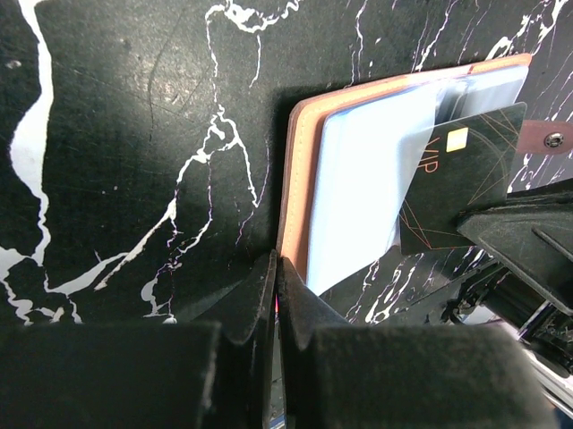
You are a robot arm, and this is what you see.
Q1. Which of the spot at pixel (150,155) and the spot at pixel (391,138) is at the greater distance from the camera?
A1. The spot at pixel (391,138) lies farther out.

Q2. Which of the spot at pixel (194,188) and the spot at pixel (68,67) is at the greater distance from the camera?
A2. The spot at pixel (194,188) lies farther out.

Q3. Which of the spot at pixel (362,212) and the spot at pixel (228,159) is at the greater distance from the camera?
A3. The spot at pixel (362,212) lies farther out.

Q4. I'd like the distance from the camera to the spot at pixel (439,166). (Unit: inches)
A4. Looks like 6.5 inches.

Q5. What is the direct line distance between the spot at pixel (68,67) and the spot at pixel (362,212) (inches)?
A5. Roughly 4.7 inches in a straight line.

